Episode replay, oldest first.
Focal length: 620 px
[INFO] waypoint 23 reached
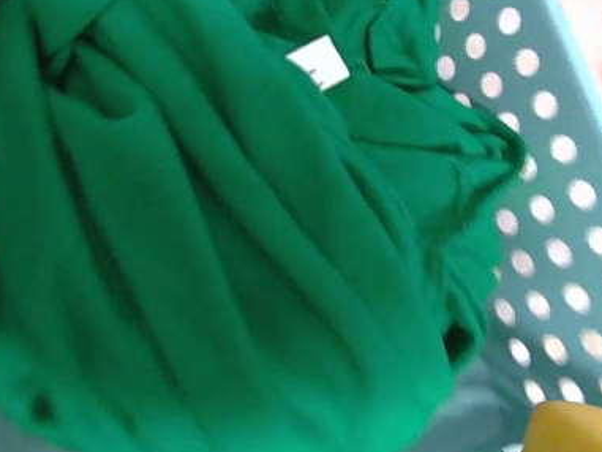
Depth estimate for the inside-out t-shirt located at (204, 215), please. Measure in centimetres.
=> 13.3 centimeters
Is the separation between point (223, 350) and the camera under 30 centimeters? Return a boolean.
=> true
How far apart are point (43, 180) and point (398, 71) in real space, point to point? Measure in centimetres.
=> 12.6 centimeters
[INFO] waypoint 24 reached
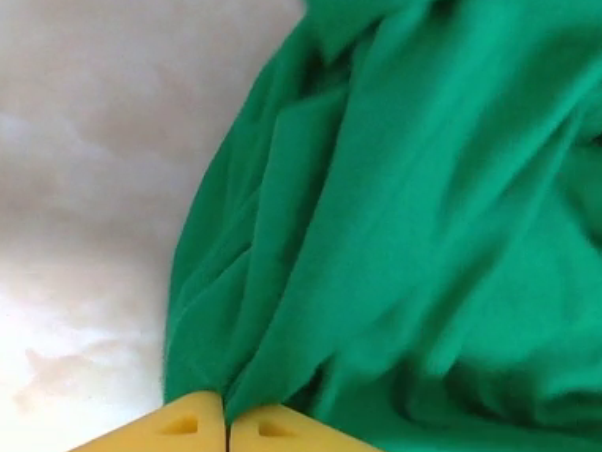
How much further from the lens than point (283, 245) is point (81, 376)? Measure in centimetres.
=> 4.8 centimeters
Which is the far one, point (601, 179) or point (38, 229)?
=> point (601, 179)
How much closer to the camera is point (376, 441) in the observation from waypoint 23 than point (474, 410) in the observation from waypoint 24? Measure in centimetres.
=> 3.1 centimeters
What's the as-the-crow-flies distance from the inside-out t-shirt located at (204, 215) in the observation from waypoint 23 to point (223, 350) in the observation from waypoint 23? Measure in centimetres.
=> 2.9 centimeters
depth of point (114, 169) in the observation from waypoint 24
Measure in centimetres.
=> 17.8 centimeters
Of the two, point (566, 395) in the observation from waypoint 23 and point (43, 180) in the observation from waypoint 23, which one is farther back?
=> point (566, 395) in the observation from waypoint 23
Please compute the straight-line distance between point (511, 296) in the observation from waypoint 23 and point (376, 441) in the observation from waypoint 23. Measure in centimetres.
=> 10.1 centimeters
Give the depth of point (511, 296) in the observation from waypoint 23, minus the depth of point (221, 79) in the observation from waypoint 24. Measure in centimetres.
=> 3.9 centimeters
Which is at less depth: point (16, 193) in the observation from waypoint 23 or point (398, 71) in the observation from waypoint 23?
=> point (16, 193) in the observation from waypoint 23
